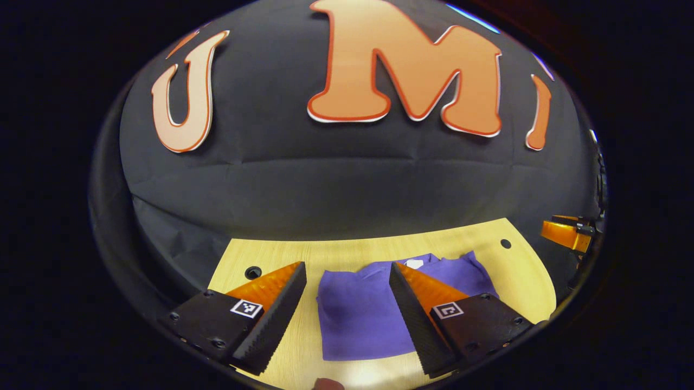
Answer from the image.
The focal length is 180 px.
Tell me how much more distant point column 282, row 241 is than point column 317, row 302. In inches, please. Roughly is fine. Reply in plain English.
I'd say 7 inches.
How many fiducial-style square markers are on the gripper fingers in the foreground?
Two
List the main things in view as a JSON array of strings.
["purple cloth", "light wood table", "black backdrop", "large orange letters", "gripper jaws"]
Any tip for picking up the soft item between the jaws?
Pinch a raised fold or edge of the fabric and lift slowly so it doesn't bunch up.
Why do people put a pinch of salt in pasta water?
It seasons the pasta as it cooks.
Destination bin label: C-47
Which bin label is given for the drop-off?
C-47
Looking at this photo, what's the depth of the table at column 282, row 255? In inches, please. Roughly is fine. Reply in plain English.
Approximately 19 inches.
